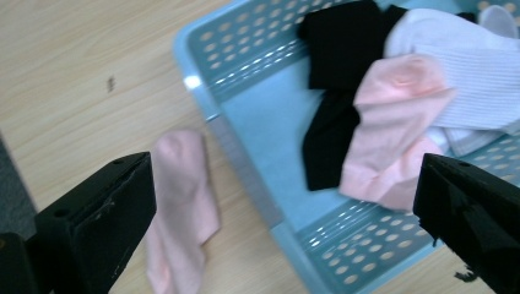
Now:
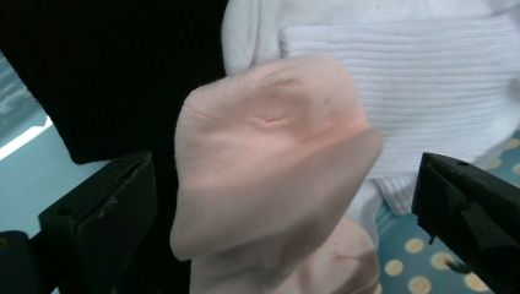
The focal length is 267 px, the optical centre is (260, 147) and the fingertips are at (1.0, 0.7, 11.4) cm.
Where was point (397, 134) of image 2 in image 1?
[463, 102]
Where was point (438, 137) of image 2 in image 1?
[486, 108]
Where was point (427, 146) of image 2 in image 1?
[479, 112]
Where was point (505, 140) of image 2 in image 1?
out of view
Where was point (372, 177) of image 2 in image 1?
[445, 125]
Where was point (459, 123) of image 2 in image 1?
[498, 102]
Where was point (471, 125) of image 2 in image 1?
[505, 104]
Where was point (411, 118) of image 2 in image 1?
[471, 95]
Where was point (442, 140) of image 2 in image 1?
[488, 110]
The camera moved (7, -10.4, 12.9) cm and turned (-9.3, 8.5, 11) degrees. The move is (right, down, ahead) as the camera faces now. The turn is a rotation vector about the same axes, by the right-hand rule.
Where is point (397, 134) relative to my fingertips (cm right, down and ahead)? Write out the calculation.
Match in image 1: (463, 102)
Lens distortion: small
With the camera's turn undone = (463, 102) rotated by (9.3, -8.5, -11) degrees = (399, 29)
Parallax in y = 29 - 134 = -105 px
Pixels from centre = 29 - 147 = -118 px
Depth = (focal length * move down - pixels from centre * move ahead) / parallax = (267 * (-10.4) - (-118) * 12.9) / (-105) = (-2776.8 - (-1522.2)) / (-105) = -1254.6 / (-105) = 11.9 cm
Right of the camera = (x - centre x) * depth / focal length = (397 - 260) * 11.9 / 267 = 6.1 cm
Down from the camera = (y - centre y) * depth / focal length = (134 - 147) * 11.9 / 267 = -0.6 cm
From the fingertips = (right, down, depth) - fingertips = (6.1, -0.6, 11.9) - (1.0, 0.7, 11.4) = (5.1, -1.3, 0.5) cm
Between the fingers? no
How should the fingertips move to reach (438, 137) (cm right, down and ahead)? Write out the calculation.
Match in image 1: (486, 108)
Lens distortion: small
With the camera's turn undone = (486, 108) rotated by (9.3, -8.5, -11) degrees = (420, 32)
Parallax in y = 32 - 137 = -105 px
Pixels from centre = 32 - 147 = -115 px
Depth = (focal length * move down - pixels from centre * move ahead) / parallax = (267 * (-10.4) - (-115) * 12.9) / (-105) = (-2776.8 - (-1483.5)) / (-105) = -1293.3 / (-105) = 12.3 cm
Right of the camera = (x - centre x) * depth / focal length = (438 - 260) * 12.3 / 267 = 8.2 cm
Down from the camera = (y - centre y) * depth / focal length = (137 - 147) * 12.3 / 267 = -0.5 cm
From the fingertips = (right, down, depth) - fingertips = (8.2, -0.5, 12.3) - (1.0, 0.7, 11.4) = (7.2, -1.2, 0.9) cm
Between the fingers? no
